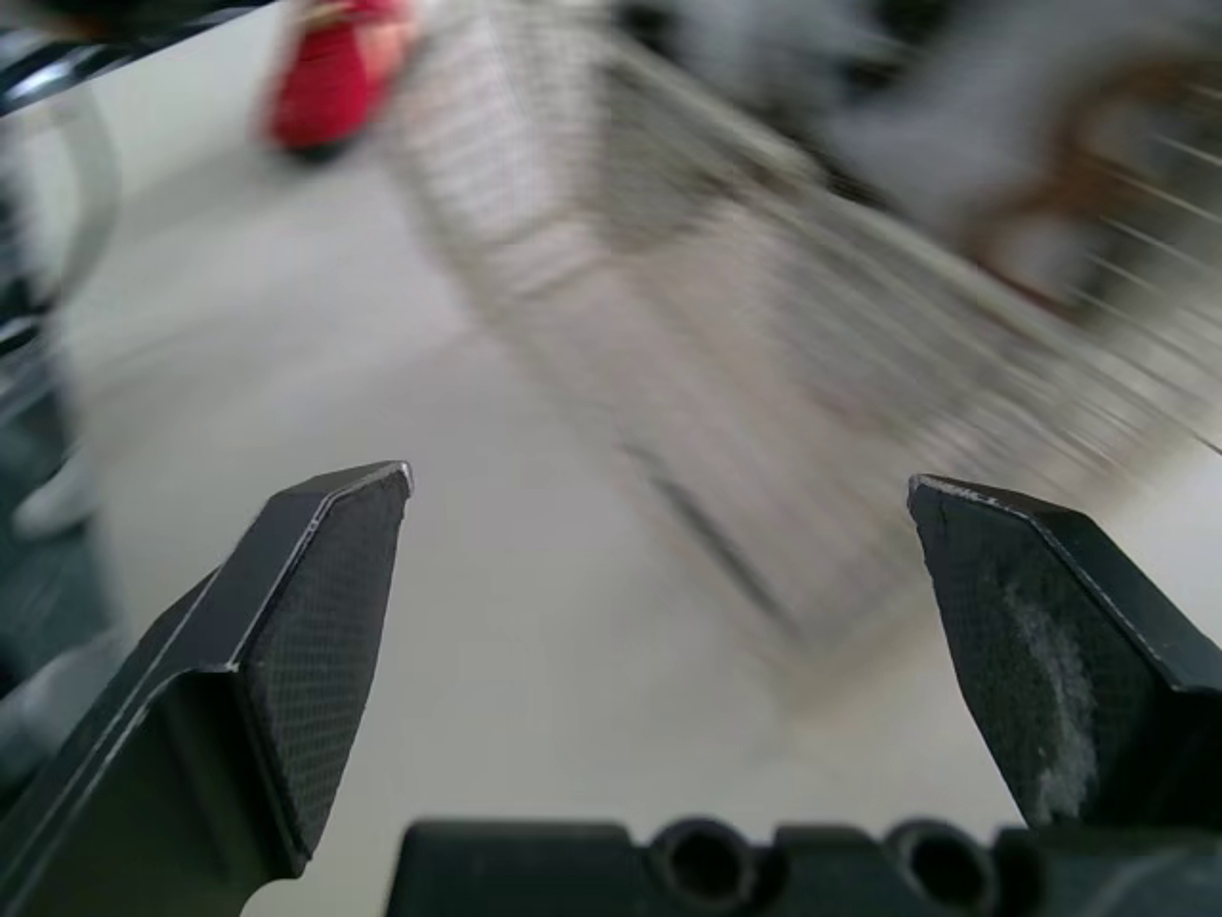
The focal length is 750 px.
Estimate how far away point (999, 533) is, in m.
0.081
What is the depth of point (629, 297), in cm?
37.3
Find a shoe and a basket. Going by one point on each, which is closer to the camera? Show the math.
Shoe: at (354, 42), depth: about 47.2 cm
Basket: at (655, 319), depth: about 36.1 cm
Depths: 36.1 < 47.2
Answer: basket
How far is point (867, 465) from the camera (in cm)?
29.4
